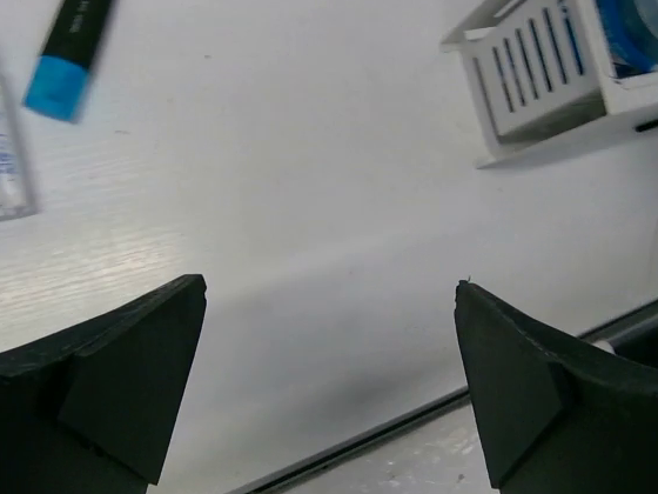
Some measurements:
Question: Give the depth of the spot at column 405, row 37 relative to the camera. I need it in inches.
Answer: 14.2

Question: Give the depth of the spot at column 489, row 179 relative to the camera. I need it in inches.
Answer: 14.6

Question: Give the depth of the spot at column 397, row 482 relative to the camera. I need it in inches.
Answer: 12.7

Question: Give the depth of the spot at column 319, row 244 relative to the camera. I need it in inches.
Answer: 12.8

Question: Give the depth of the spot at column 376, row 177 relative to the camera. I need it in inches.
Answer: 13.5

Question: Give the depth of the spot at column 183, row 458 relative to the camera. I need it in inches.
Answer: 11.3

